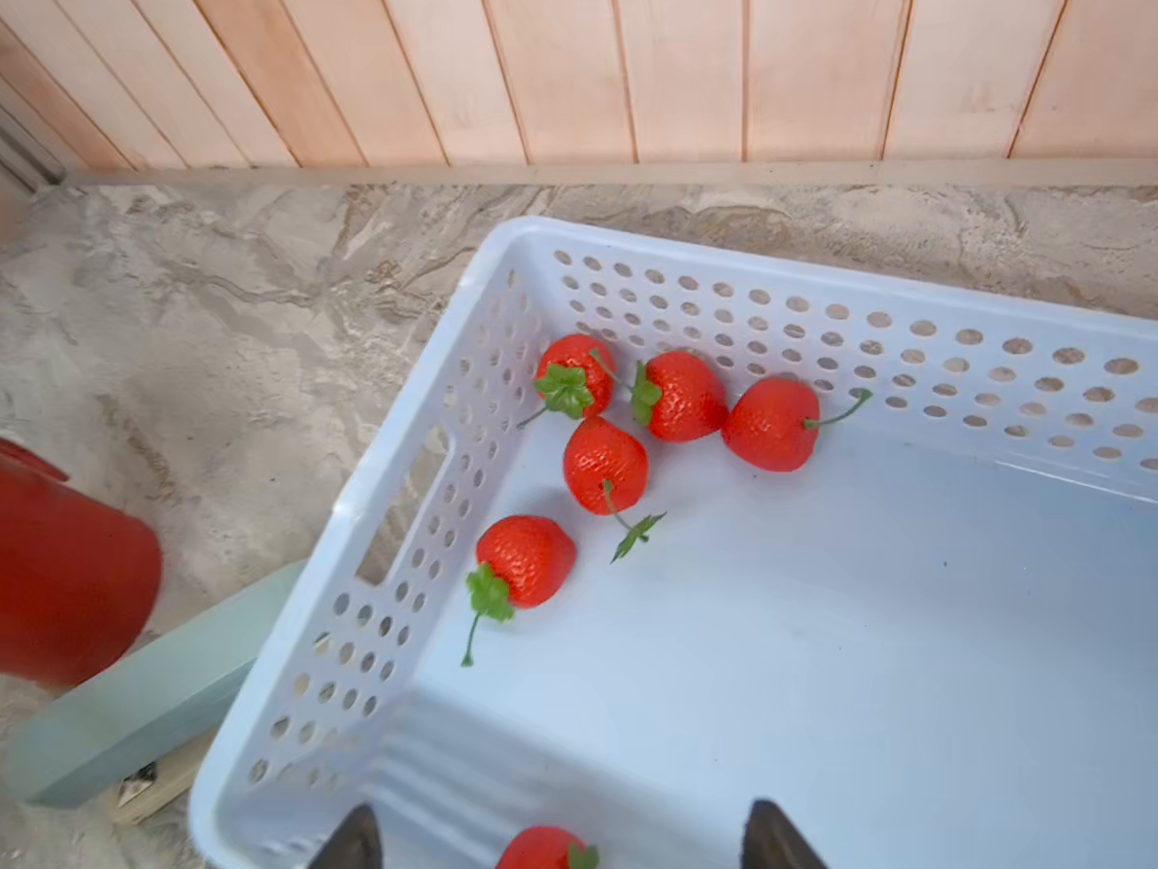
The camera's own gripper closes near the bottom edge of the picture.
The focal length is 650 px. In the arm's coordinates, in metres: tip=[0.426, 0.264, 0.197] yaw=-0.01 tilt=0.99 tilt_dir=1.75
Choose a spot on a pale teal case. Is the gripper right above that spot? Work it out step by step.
Pale teal case: at (148, 692)
Going straight down, the gripper lands at: (698, 850)
Error right in the image ~ -0.215 m
Error up in the image ~ 0.052 m
Image right, in the arm's axes = (cos(yaw), sin(yaw)) = (cos(-0.01), sin(-0.01)) = (1.000, -0.010)
Image up, in the arm's axes = (-sin(yaw), cos(yaw)) = (0.010, 1.000)
Move = error right * image right + error up * image up = -0.215 * (1.000, -0.010) + 0.052 * (0.010, 1.000) = (-0.214, 0.054) m
Target = tip + move = (0.426, 0.264) + (-0.214, 0.054) = (0.212, 0.318) m
Length of the move = sqrt((-0.214)**2 + 0.054**2) = 0.221 m
Lined up (within 0.02 m)? 0.221 >= 0.02, so no
